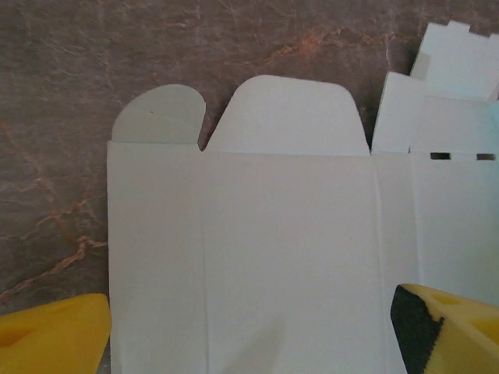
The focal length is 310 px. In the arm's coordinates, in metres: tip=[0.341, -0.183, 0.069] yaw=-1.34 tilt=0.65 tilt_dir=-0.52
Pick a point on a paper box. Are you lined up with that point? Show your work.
Paper box: at (263, 247)
Where the gripper would land, going straight down: (199, 266)
Error right in the image ~ 0.032 m
Error up in the image ~ 0.006 m
Image right, in the arm's axes = (cos(yaw), sin(yaw)) = (cos(-1.34), sin(-1.34)) = (0.229, -0.973)
Image up, in the arm's axes = (-sin(yaw), cos(yaw)) = (0.973, 0.229)
Move = error right * image right + error up * image up = 0.032 * (0.229, -0.973) + 0.006 * (0.973, 0.229) = (0.013, -0.030) m
Target = tip + move = (0.341, -0.183) + (0.013, -0.030) = (0.354, -0.213) m
Length of the move = sqrt(0.013**2 + (-0.030)**2) = 0.033 m
Lined up (within 0.02 m)? 0.033 >= 0.02, so no
